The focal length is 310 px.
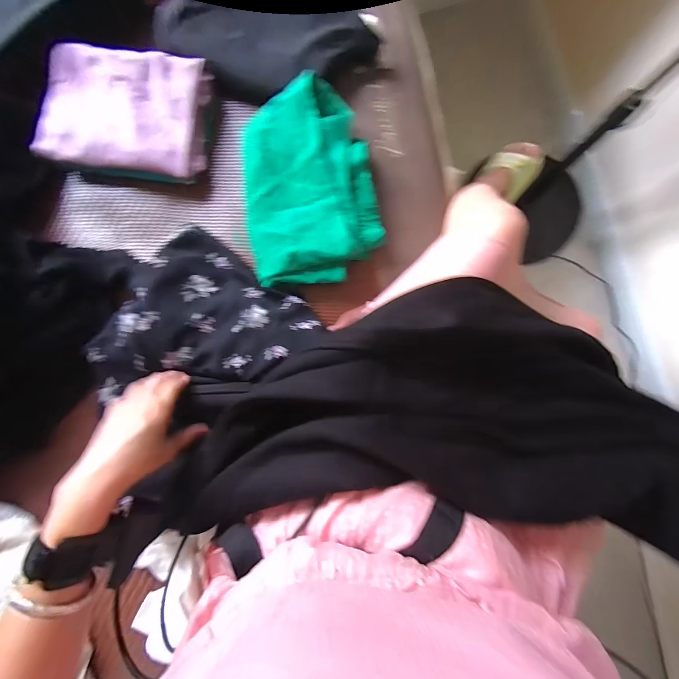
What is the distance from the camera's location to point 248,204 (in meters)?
0.445

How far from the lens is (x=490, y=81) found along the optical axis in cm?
96.6

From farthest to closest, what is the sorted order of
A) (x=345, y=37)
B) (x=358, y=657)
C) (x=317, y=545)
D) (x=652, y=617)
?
(x=652, y=617) > (x=345, y=37) > (x=317, y=545) > (x=358, y=657)

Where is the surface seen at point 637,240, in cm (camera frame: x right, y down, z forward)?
(79.4, -26.4, 81.7)

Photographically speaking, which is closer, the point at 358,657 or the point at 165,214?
the point at 358,657

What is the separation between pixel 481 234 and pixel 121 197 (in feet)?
1.716

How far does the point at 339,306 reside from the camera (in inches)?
17.32

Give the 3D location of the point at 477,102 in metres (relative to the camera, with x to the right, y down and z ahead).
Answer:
(0.445, -0.765, 0.989)

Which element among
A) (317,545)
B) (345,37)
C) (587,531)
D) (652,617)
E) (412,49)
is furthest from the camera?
(652,617)

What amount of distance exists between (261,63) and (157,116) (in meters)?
0.165

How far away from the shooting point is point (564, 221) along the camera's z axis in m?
0.935

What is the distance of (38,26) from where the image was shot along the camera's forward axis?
426 millimetres

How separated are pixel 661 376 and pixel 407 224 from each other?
35.66 inches

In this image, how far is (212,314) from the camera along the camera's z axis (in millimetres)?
401

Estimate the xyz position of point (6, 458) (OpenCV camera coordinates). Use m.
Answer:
(-0.471, 0.168, 0.433)

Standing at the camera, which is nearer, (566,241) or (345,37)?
(345,37)

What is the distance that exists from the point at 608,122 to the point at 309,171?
635 mm

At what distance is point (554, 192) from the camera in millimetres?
881

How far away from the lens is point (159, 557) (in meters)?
0.400

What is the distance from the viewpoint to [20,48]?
0.418 metres

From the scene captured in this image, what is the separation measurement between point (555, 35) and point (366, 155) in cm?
93.5

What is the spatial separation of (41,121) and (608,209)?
4.119ft

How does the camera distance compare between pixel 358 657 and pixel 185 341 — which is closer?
pixel 358 657
